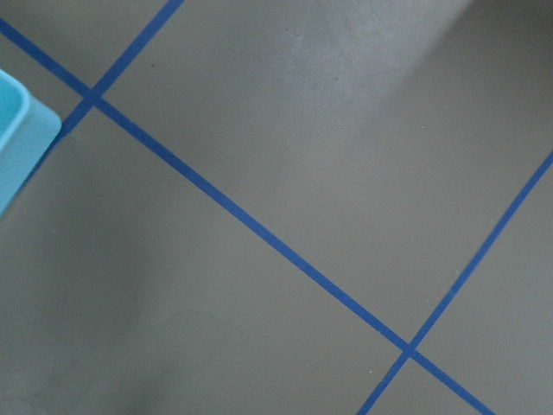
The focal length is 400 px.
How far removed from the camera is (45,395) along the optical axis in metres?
0.377

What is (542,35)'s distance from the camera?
1.501ft

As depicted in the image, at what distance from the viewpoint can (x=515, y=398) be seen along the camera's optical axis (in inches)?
19.66

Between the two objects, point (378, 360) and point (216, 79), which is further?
point (378, 360)

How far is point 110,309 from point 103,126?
173mm

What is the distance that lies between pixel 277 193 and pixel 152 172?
0.123m

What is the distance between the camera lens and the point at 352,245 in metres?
0.430

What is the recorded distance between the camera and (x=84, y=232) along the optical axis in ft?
1.215

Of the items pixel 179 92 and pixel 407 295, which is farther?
pixel 407 295

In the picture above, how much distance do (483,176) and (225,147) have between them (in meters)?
0.295

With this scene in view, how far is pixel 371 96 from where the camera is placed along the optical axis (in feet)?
1.373

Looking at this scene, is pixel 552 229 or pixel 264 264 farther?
pixel 552 229

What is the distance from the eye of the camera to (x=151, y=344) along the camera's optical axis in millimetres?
394

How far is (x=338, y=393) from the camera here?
444mm

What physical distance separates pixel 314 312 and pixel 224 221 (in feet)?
0.455

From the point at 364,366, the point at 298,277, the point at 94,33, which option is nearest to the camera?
the point at 94,33

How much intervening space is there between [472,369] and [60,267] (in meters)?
0.472

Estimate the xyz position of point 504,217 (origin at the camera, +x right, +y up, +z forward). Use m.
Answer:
(0.268, -0.013, 0.468)

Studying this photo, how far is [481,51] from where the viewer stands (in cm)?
44.2

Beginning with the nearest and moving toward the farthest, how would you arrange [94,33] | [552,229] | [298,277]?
[94,33] → [298,277] → [552,229]

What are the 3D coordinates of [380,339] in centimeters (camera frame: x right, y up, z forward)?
(11.7, -15.0, 44.8)

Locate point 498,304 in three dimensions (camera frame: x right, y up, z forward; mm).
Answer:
(266, -119, 478)

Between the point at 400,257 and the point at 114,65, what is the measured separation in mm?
350
